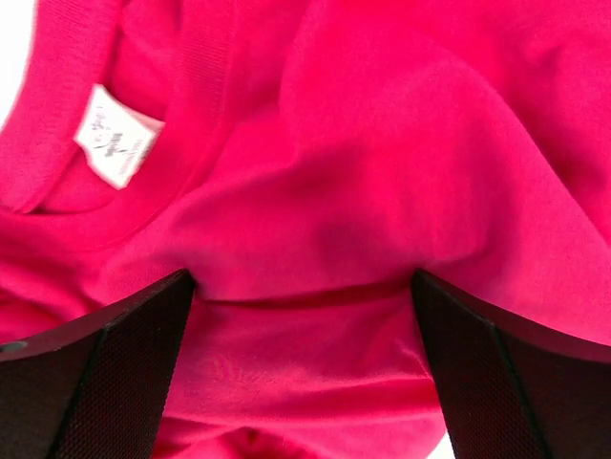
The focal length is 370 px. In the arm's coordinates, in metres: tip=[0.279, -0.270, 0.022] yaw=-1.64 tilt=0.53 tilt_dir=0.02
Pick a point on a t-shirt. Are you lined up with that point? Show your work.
T-shirt: at (347, 145)
Spot straight below the gripper: (302, 281)
Offset right in the picture ≈ 0.015 m
Offset up in the picture ≈ 0.053 m
Picture right, in the arm's axes = (cos(yaw), sin(yaw)) = (cos(-1.64), sin(-1.64)) = (-0.069, -0.998)
Picture up, in the arm's axes = (-sin(yaw), cos(yaw)) = (0.998, -0.069)
Move = offset right · picture right + offset up · picture up = 0.015 · (-0.069, -0.998) + 0.053 · (0.998, -0.069) = (0.052, -0.019) m
Target = tip + move = (0.279, -0.270) + (0.052, -0.019) = (0.331, -0.289) m
Length of the move = √(0.052² + (-0.019)²) = 0.055 m
Lined up (within 0.02 m)? 0.055 ≥ 0.02, so no
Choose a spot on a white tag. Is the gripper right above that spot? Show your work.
White tag: at (113, 138)
Spot straight below the gripper: (302, 281)
Offset right in the picture ≈ -0.068 m
Offset up in the picture ≈ 0.054 m
Picture right, in the arm's axes = (cos(yaw), sin(yaw)) = (cos(-1.64), sin(-1.64)) = (-0.069, -0.998)
Picture up, in the arm's axes = (-sin(yaw), cos(yaw)) = (0.998, -0.069)
Move = offset right · picture right + offset up · picture up = -0.068 · (-0.069, -0.998) + 0.054 · (0.998, -0.069) = (0.059, 0.064) m
Target = tip + move = (0.279, -0.270) + (0.059, 0.064) = (0.338, -0.206) m
Length of the move = √(0.059² + 0.064²) = 0.087 m
Lined up (within 0.02 m)? 0.087 ≥ 0.02, so no
